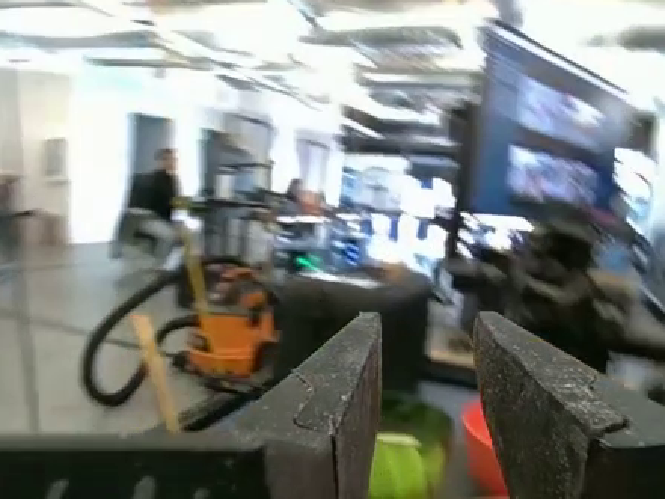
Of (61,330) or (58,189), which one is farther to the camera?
(58,189)

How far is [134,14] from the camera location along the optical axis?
4.396 meters

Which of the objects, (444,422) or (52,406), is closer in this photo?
(444,422)

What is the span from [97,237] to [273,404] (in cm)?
570.5

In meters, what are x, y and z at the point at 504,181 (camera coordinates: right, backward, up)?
(0.391, -1.073, 0.154)

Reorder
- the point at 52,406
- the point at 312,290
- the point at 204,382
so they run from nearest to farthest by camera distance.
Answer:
the point at 312,290
the point at 52,406
the point at 204,382

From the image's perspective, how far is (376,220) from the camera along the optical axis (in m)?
4.753

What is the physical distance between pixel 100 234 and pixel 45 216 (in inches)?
19.40

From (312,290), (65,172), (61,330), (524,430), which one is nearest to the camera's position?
(524,430)

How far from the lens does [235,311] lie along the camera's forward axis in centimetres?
272.7

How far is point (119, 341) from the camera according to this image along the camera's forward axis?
2.977 metres

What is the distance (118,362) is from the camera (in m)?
2.681

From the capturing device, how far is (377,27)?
4.076 meters

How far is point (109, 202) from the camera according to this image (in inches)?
206.54

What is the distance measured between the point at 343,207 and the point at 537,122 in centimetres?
376.6

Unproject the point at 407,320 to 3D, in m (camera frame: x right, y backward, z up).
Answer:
(0.098, -0.619, -0.091)

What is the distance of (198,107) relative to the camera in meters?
5.090

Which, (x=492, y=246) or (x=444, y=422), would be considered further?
(x=492, y=246)

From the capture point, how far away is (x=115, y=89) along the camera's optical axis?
5.111m

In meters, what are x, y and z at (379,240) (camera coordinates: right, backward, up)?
(0.469, -4.759, 0.087)

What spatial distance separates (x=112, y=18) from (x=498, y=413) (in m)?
5.155

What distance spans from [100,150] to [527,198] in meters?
4.953

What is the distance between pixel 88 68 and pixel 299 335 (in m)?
5.378
